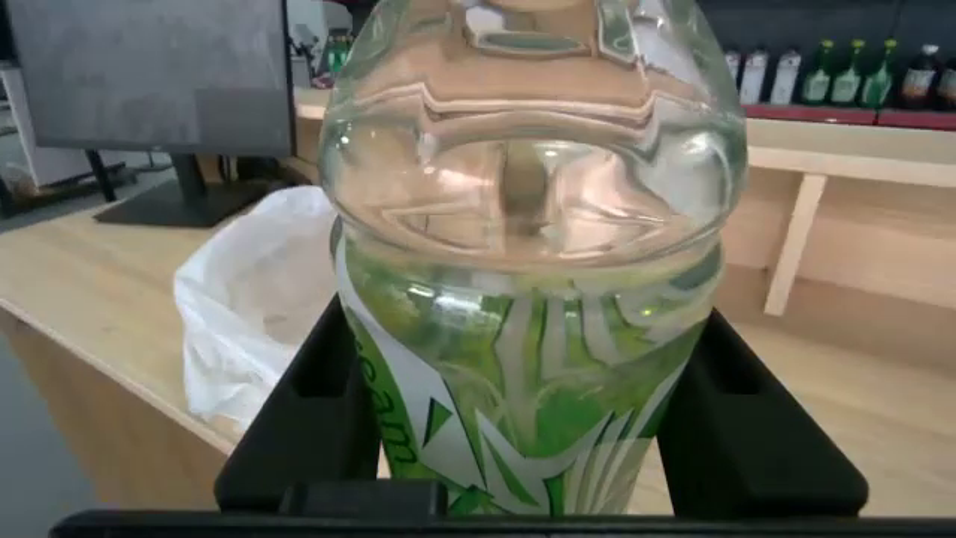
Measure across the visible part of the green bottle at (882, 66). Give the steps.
Real size: about 21.2 cm
Edges: (869, 108), (892, 39)
Apparent size = sqrt((892 - 869)^2 + (108 - 39)^2) = 73 px
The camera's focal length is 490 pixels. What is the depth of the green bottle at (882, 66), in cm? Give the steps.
Distance = focal length * real size / apparent size = 490 * 21.2 / 73 = 142.3 cm
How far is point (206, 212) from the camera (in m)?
0.82
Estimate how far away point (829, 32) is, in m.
1.62
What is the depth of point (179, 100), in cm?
78.2
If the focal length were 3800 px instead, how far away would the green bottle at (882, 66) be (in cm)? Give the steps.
Distance = focal length * real size / apparent size = 3800 * 21.2 / 73 = 1103.6 cm
